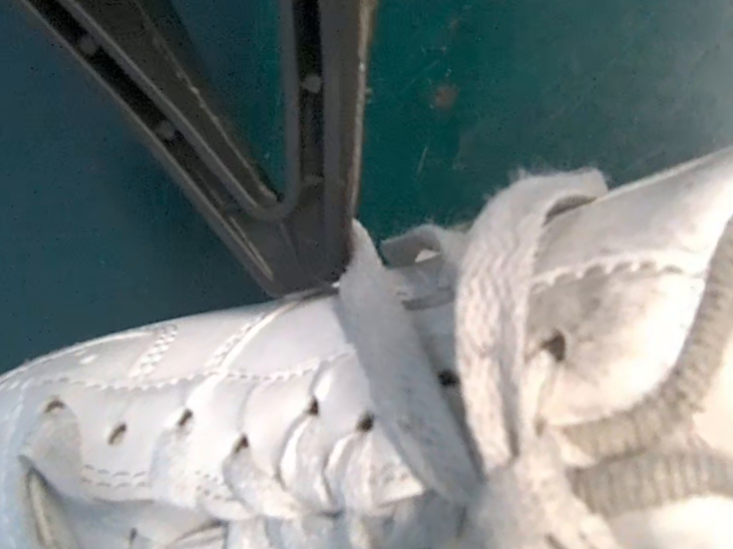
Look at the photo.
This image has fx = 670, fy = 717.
How far away from the viewer does pixel (x=295, y=120) sit in millimeters? Roughly is fine. Format: JSON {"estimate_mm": 109}
Using depth, how far is pixel (x=631, y=236) from pixel (x=287, y=389) in millimeters? Roughly is fine. Format: JSON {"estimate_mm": 64}
How far does pixel (x=631, y=236) lie from the point of view of this shot in millimeters? Roughly is fine. Format: JSON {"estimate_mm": 79}
Please report the distance between the lens and pixel (x=343, y=541). Give it in millimeters. Roughly is fine. Format: JSON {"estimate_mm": 108}
Quick one: depth of pixel (x=287, y=389) in millimeters? Roughly is fine. Format: JSON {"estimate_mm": 118}
Let me know the depth of pixel (x=285, y=230). Give it in millimeters. Roughly is fine. Format: JSON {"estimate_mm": 118}
